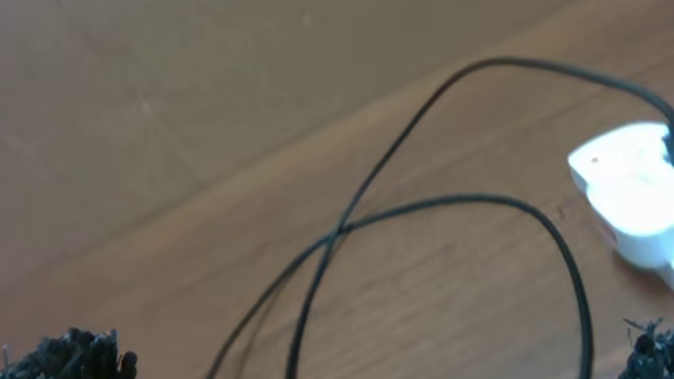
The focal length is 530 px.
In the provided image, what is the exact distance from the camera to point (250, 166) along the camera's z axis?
1.970ft

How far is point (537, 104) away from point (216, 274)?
1.023 ft

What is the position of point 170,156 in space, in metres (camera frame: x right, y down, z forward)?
(-0.183, -0.037, 0.596)

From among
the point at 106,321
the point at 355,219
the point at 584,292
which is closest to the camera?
the point at 584,292

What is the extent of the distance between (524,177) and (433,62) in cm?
22.9

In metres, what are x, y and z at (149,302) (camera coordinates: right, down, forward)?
(-0.168, 0.101, 0.492)

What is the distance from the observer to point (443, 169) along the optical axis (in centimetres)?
42.4

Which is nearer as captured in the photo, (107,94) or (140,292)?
(140,292)

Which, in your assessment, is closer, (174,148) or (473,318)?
(473,318)

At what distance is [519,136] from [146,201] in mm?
427

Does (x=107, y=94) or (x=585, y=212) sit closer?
(x=585, y=212)

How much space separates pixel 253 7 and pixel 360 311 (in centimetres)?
32.0

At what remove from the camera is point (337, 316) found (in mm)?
362

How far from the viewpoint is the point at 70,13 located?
50.7cm

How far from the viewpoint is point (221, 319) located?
0.422 meters

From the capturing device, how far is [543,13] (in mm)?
534

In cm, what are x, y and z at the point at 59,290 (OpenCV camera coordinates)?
(-30.3, 11.0, 60.0)

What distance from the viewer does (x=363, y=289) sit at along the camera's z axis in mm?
368

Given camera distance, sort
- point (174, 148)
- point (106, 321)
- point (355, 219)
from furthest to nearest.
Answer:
point (174, 148) > point (106, 321) > point (355, 219)

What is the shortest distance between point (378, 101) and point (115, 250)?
1.106 ft

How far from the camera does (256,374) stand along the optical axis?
1.179 feet

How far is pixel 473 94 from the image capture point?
486mm

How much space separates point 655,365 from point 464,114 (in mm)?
401
